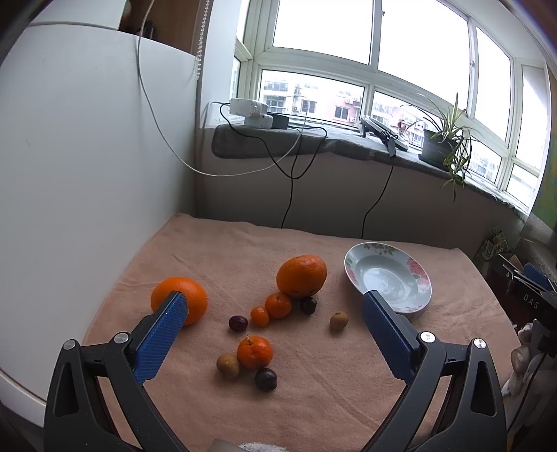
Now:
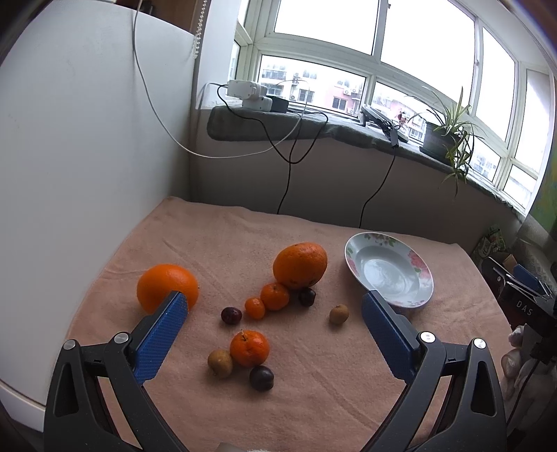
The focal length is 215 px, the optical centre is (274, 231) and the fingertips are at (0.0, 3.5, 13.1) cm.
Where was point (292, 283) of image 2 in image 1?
[294, 292]
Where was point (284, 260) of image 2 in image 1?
[286, 271]
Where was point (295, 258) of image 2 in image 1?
[296, 270]
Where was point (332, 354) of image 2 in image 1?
[332, 357]
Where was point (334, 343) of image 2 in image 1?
[334, 347]
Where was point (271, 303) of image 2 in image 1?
[275, 311]
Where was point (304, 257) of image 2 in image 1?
[304, 268]
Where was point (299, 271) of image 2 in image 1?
[300, 282]
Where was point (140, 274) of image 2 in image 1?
[152, 286]
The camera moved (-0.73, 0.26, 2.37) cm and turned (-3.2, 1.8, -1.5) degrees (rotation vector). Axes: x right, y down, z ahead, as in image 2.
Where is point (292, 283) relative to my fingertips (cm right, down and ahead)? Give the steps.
Same point in image 1: (294, 292)
Lens distortion: small
With the camera's turn undone = (294, 292) rotated by (3.2, -1.8, 1.5) degrees = (286, 279)
Parallax in x = 286 − 292 = -6 px, too small to triangulate
Depth by eye ≈ 26.8 cm
Right of the camera ≈ 2.4 cm
Down from the camera ≈ 6.6 cm
Offset = (right, down, depth) − fingertips = (2.4, 6.6, 26.8) − (0.0, 3.5, 13.1) = (2.4, 3.1, 13.7) cm
If I closed now, would that point be between the fingertips? no
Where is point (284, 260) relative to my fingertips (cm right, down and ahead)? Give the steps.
Same point in image 1: (286, 271)
Lens distortion: small
With the camera's turn undone = (286, 271) rotated by (3.2, -1.8, 1.5) degrees = (278, 259)
Parallax in x = 278 − 284 = -6 px, too small to triangulate
Depth by eye ≈ 26.8 cm
Right of the camera = (x − centre x) × depth ÷ focal length = (284 − 274) × 26.8 ÷ 215 = 1.2 cm
Down from the camera = (y − centre y) × depth ÷ focal length = (260 − 231) × 26.8 ÷ 215 = 3.6 cm
Offset = (right, down, depth) − fingertips = (1.2, 3.6, 26.8) − (0.0, 3.5, 13.1) = (1.2, 0.1, 13.7) cm
If I closed now, would that point be between the fingertips? no
